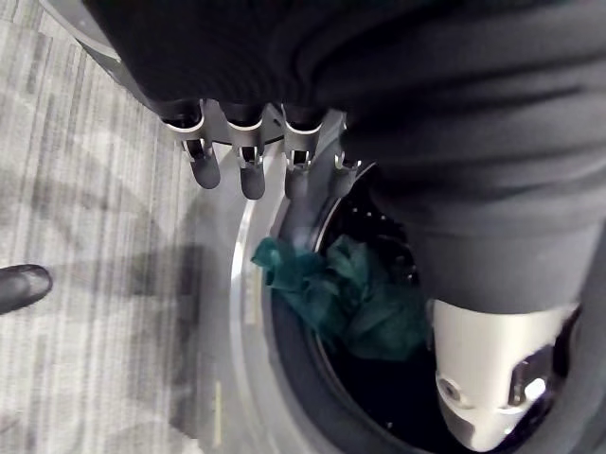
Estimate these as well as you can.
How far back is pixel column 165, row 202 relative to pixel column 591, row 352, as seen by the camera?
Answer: 474 millimetres
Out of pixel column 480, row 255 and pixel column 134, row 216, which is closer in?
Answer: pixel column 480, row 255
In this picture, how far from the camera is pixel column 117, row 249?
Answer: 532 millimetres
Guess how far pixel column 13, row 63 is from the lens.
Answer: 498 millimetres
